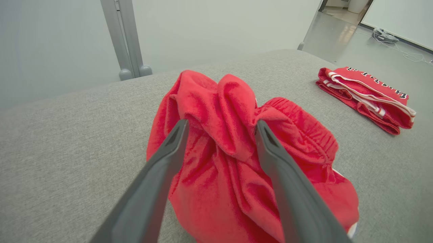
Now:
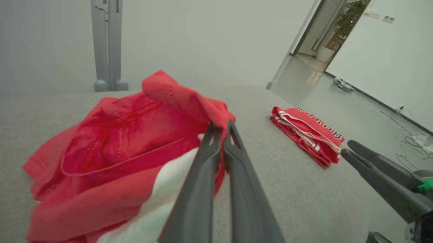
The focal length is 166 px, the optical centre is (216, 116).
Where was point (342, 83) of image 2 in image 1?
[384, 35]
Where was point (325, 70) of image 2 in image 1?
[361, 22]
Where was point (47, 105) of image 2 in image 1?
[74, 102]
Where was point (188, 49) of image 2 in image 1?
[206, 20]
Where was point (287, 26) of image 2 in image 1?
out of view
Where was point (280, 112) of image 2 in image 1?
[330, 73]
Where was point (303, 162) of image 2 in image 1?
[367, 131]
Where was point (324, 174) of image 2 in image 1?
[394, 143]
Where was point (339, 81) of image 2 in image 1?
[379, 32]
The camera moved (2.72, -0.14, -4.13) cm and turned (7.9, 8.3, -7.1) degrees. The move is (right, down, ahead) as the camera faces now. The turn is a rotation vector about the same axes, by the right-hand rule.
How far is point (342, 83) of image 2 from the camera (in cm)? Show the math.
In image 1: (384, 35)
Lens distortion: too large to triangulate
Depth by eye: about 294.8 cm
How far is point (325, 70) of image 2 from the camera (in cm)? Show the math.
In image 1: (361, 22)
Lens distortion: too large to triangulate
Depth by eye: about 358.9 cm
